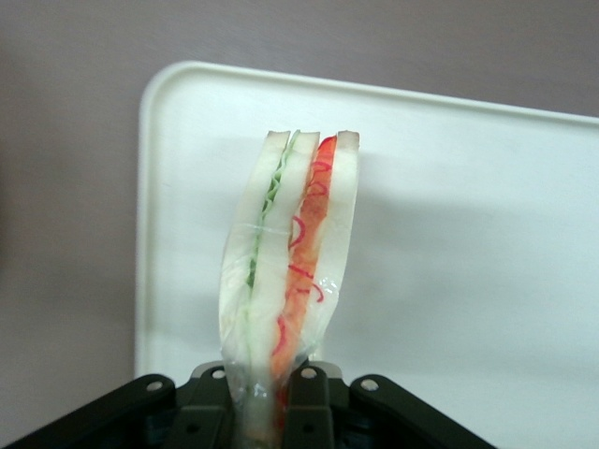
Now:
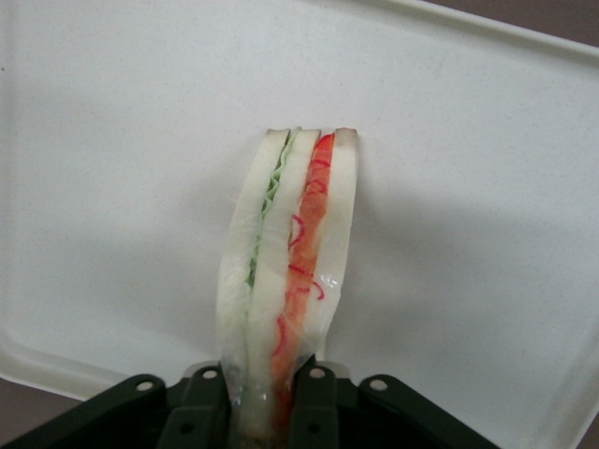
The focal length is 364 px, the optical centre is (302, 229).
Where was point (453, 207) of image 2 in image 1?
[536, 247]
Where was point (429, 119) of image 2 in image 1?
[512, 184]
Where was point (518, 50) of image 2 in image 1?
[578, 127]
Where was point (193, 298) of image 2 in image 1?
[327, 345]
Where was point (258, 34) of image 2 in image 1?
[375, 135]
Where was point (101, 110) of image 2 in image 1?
hidden
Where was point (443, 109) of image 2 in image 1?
[522, 176]
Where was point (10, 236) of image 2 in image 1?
[170, 313]
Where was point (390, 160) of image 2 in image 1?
[484, 218]
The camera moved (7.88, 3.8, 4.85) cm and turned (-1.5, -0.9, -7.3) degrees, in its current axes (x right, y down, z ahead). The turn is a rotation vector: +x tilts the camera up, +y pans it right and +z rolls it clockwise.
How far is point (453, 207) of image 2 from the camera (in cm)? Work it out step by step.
In image 1: (536, 247)
Lens distortion: small
With the camera's turn undone = (536, 247) rotated by (1.5, 0.9, 7.3) degrees = (540, 268)
Parallax in x = 540 - 453 = 87 px
Pixels from centre = 540 - 302 = 238 px
Depth = (focal length × move right - pixels from centre × move ahead) / parallax = (364 × 7.88 - 238 × 4.85) / 87 = (2868.32 - 1154.3) / 87 = 1714.02 / 87 = 19.7 cm
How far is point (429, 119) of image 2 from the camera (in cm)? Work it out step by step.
In image 1: (512, 184)
Lens distortion: small
With the camera's turn undone = (512, 184) rotated by (1.5, 0.9, 7.3) degrees = (525, 202)
Parallax in x = 525 - 429 = 96 px
Pixels from centre = 525 - 302 = 223 px
Depth = (focal length × move right - pixels from centre × move ahead) / parallax = (364 × 7.88 - 223 × 4.85) / 96 = (2868.32 - 1081.55) / 96 = 1786.77 / 96 = 18.6 cm
